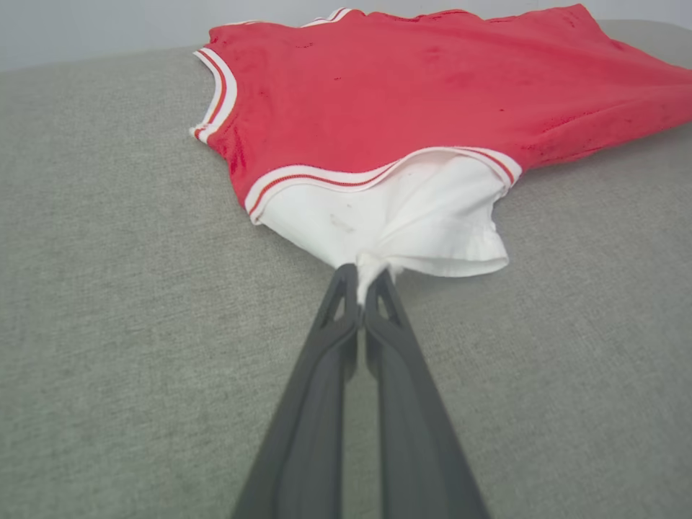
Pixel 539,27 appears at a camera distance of 36.1 cm.
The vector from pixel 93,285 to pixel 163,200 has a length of 5.8 cm.
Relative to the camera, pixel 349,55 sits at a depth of 30.5 cm.
